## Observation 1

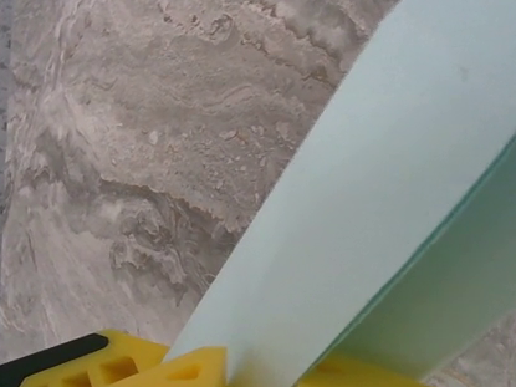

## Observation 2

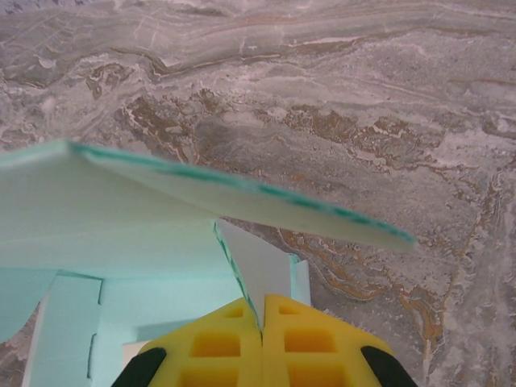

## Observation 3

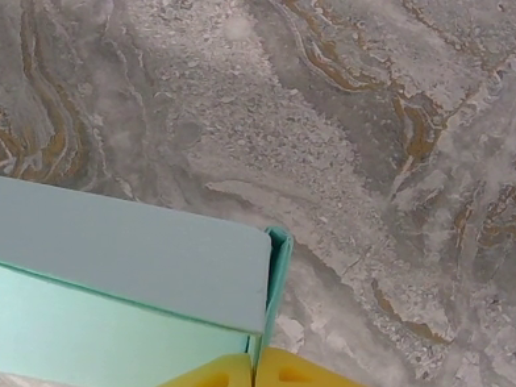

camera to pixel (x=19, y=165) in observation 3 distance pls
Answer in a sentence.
That's 21.8 centimeters.
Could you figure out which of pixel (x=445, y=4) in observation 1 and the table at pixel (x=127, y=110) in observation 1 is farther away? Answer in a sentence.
The table at pixel (x=127, y=110) in observation 1 is farther.
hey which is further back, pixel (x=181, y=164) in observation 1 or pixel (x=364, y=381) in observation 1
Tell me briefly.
Farther: pixel (x=181, y=164) in observation 1
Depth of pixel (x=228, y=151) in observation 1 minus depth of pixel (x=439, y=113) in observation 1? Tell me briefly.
21.8 centimeters farther.
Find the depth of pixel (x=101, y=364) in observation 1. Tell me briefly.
15.1 centimeters from the camera.
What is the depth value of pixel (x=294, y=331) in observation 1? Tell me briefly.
7.7 centimeters, roughly.
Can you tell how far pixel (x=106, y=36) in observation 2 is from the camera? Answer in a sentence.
That's 36.5 centimeters.
